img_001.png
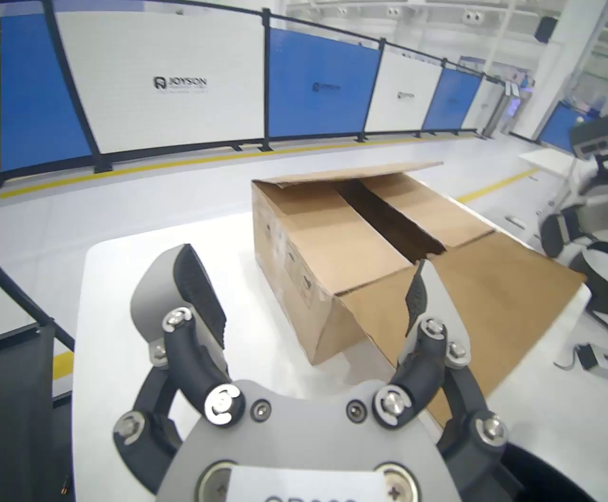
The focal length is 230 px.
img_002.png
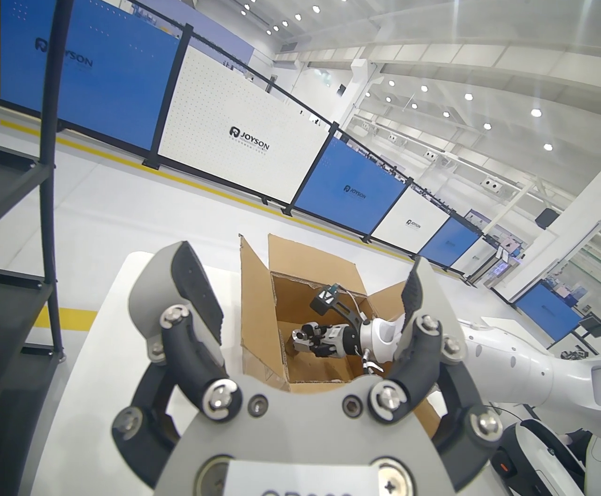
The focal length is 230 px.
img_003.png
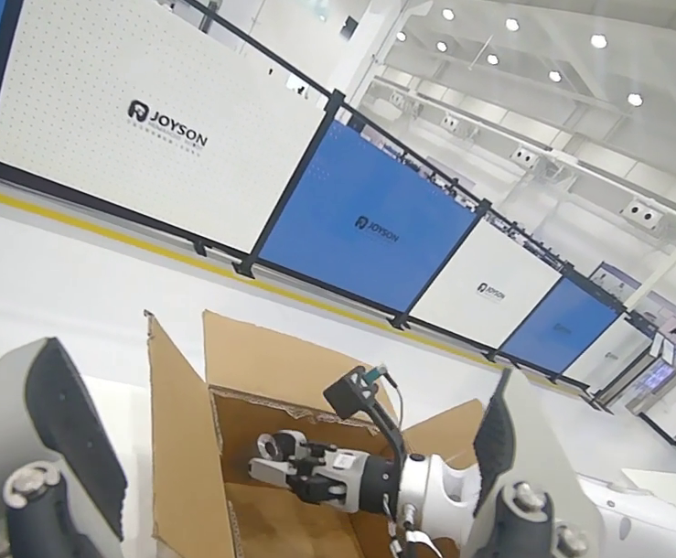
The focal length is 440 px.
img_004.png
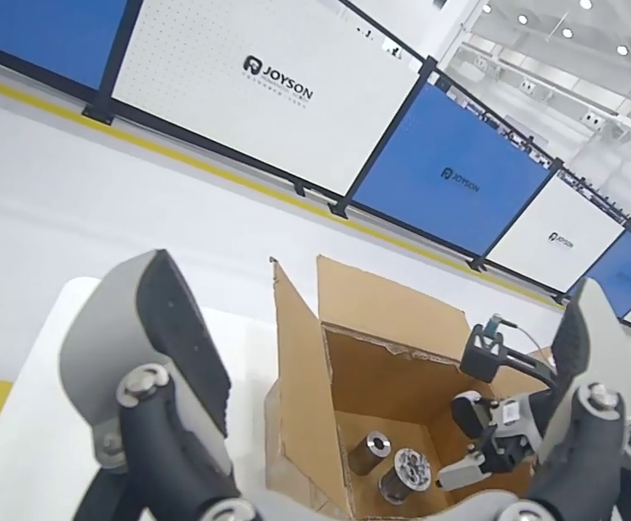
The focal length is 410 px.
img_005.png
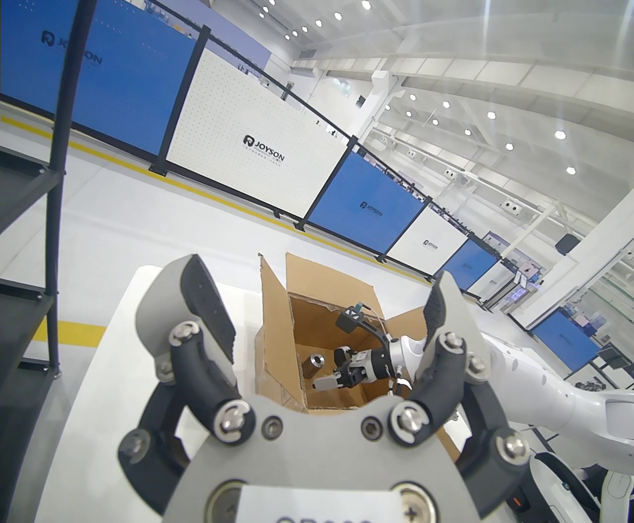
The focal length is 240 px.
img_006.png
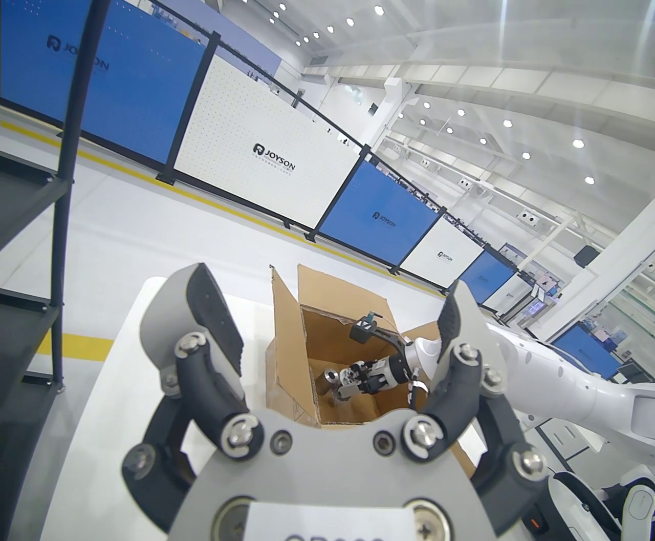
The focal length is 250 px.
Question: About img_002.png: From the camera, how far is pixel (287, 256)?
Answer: 55.0 cm.

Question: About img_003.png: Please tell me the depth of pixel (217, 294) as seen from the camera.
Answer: 235.9 cm.

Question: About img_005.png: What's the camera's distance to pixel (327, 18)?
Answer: 557.9 cm.

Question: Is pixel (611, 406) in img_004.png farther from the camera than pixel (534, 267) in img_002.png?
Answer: No.

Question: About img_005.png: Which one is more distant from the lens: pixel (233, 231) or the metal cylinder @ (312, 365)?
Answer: Pixel (233, 231).

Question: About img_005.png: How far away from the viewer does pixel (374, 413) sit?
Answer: 6.3 cm.

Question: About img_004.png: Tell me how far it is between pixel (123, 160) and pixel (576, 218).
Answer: 353.3 cm.

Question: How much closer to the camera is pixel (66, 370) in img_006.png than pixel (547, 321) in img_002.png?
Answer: 379.8 cm.

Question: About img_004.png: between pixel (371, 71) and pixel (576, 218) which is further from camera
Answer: Pixel (576, 218).

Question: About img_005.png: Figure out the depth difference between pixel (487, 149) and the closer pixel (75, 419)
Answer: 584.6 cm.

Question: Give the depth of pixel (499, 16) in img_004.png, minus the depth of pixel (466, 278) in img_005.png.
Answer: 178.2 cm.

